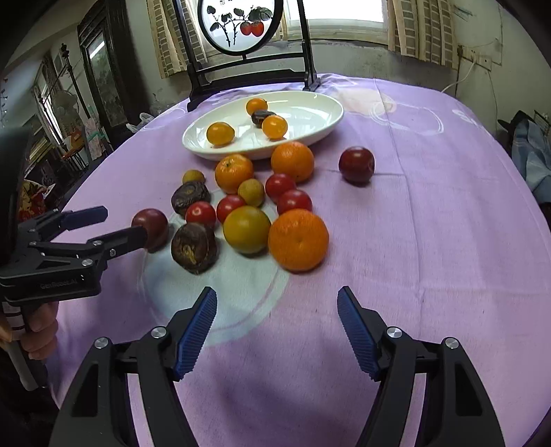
In the real scene, pixel x=449, y=221 and pixel x=308, y=405 are separated by 20 cm, point to point.
Measured from the camera, pixel x=308, y=405 is 9 cm away.
The z-distance from the camera to pixel x=185, y=96 is 122 cm.
Along the camera's viewing axis, pixel x=242, y=329 is 14 cm out.
Pixel x=280, y=151 sits 21 cm from the camera.
Straight-line distance, pixel x=280, y=151 to pixel x=185, y=96: 144 cm.
